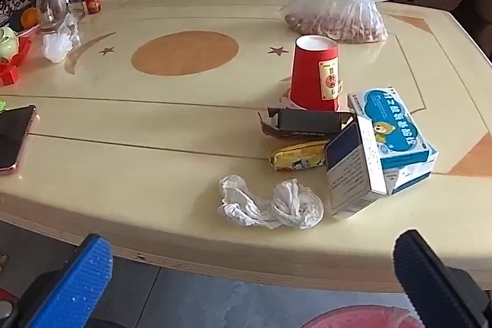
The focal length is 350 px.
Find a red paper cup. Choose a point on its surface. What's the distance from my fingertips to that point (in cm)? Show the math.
Where the fingertips would meet: at (254, 230), depth ≈ 13.1 cm
Red paper cup: at (316, 62), depth ≈ 40.2 cm
Ahead = object depth - fingertip depth = 40.2 - 13.1 = 27.1 cm
Right of the fingertips ≈ 7.3 cm
Down from the fingertips ≈ -12.6 cm
Distance = √(ahead² + right² + down²) = √(27.1² + 7.3² + (-12.6)²) = 30.8 cm
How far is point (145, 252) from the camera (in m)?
0.366
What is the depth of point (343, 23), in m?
0.650
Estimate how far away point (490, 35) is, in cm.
119.9
